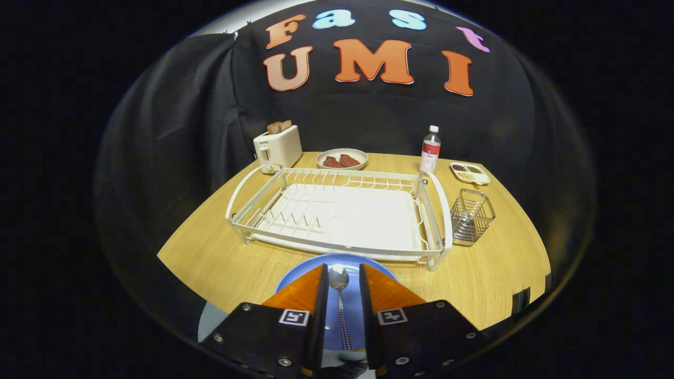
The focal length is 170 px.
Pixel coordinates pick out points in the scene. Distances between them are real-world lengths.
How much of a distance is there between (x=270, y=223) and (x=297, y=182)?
7.46 inches

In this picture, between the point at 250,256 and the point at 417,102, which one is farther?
the point at 417,102

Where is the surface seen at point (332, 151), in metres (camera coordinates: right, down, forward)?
(-0.039, -0.210, 0.682)

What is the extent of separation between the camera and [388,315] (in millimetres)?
64

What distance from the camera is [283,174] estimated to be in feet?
1.509

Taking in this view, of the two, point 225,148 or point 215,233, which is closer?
point 215,233

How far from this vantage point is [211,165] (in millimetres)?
701

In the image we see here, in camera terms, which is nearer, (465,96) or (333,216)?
(333,216)

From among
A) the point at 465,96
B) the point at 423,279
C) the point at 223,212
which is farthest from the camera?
the point at 465,96

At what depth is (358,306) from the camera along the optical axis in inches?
7.70

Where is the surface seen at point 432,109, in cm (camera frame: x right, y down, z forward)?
(40.6, -45.1, 60.1)

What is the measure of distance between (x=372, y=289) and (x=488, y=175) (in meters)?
0.739

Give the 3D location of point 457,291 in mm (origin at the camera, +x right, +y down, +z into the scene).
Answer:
(181, 171, 182)

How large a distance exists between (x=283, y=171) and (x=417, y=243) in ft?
1.281

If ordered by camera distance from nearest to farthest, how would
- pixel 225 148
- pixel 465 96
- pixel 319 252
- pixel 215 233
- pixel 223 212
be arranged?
pixel 319 252 → pixel 215 233 → pixel 223 212 → pixel 465 96 → pixel 225 148

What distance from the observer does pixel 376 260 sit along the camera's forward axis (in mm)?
265

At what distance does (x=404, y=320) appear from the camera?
5.7cm

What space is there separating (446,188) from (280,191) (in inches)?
19.26

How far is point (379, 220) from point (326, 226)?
113 millimetres

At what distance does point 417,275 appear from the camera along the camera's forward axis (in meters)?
0.228

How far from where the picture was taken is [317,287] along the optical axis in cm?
10.7

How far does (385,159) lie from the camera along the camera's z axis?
26.69 inches

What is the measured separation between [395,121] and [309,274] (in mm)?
774
